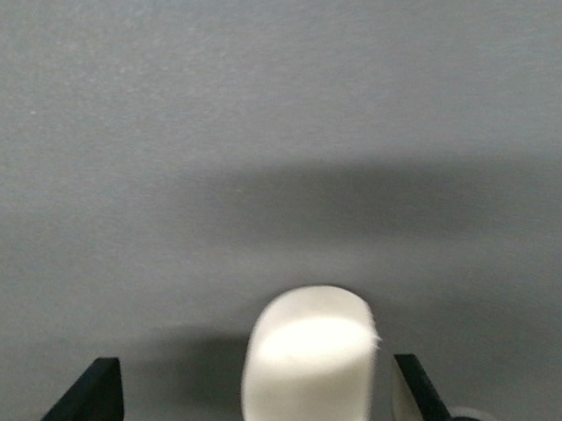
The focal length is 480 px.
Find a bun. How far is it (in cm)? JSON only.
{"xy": [308, 400], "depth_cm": 15.6}
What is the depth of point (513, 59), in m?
0.16
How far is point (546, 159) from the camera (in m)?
0.17
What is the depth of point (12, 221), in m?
0.17
